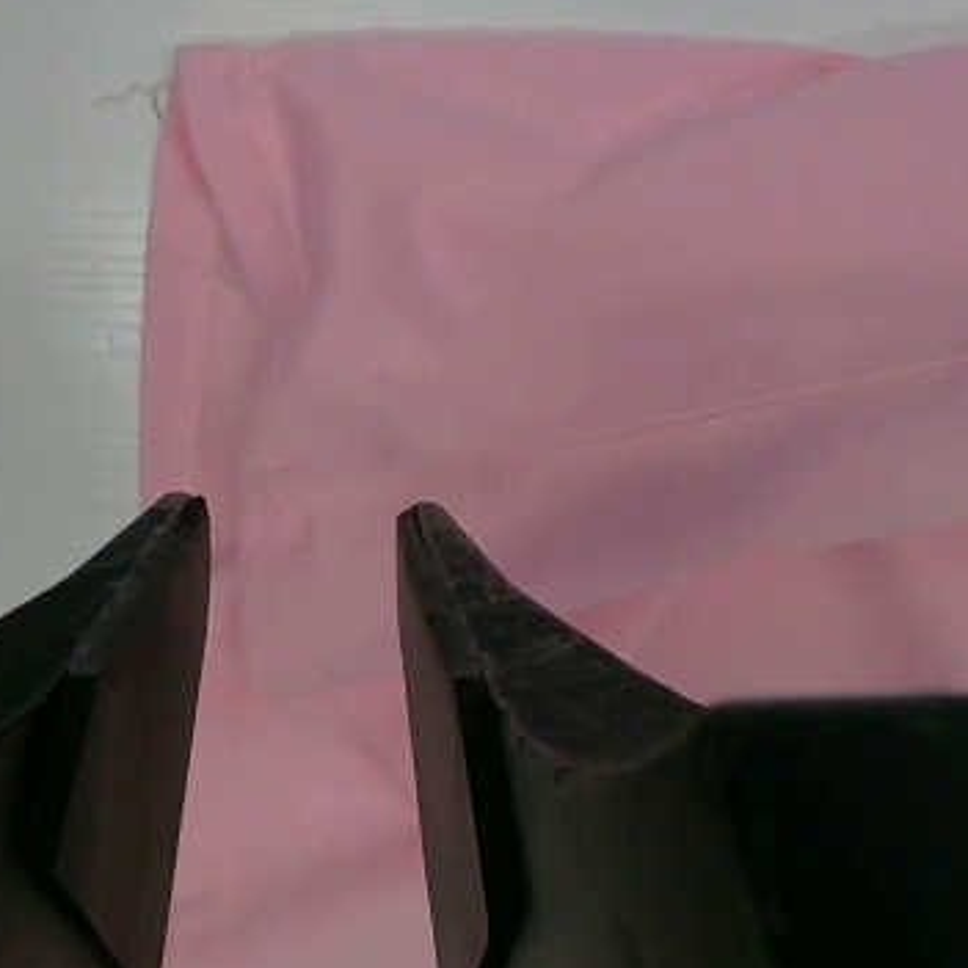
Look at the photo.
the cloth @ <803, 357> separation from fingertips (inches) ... 5.9
